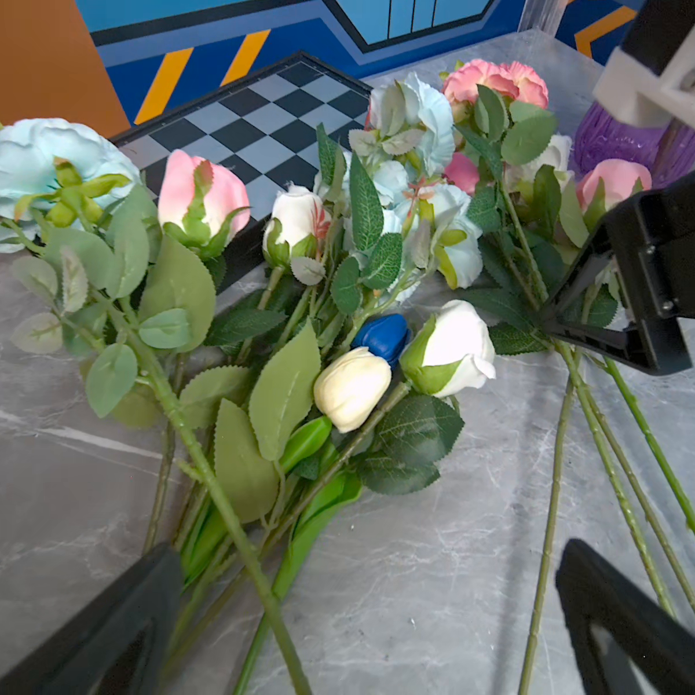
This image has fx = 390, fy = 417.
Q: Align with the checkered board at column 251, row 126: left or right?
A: Hmm, left.
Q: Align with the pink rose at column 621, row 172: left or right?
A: Hmm, right.
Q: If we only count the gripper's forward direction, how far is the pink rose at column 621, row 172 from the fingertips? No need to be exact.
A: 26cm along the approach axis.
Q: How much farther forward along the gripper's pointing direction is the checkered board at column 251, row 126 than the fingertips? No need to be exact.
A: Roughly 32cm ahead of the tips.
